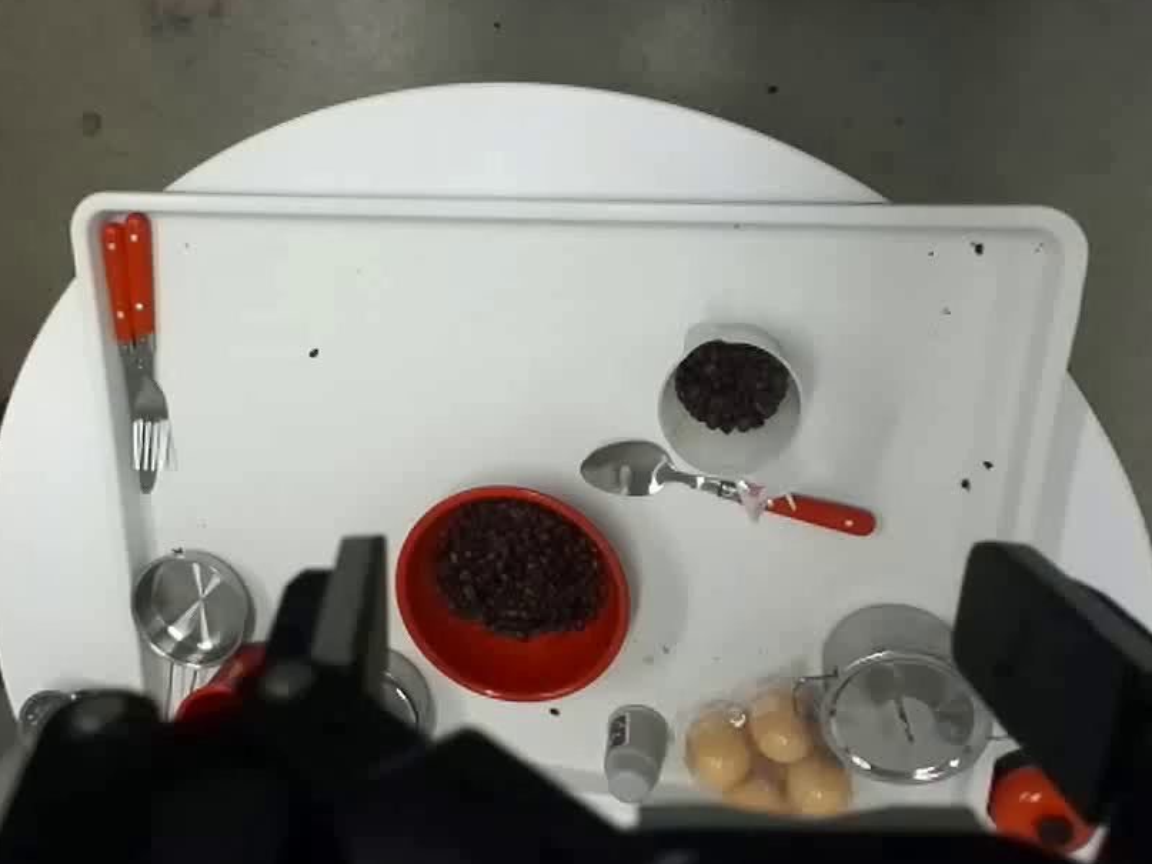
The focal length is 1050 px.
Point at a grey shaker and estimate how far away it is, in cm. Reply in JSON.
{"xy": [637, 747], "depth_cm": 77.4}
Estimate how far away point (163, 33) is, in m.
1.547
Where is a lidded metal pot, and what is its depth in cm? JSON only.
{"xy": [905, 719], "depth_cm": 66.5}
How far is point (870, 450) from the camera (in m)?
0.684
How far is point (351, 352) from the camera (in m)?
0.759
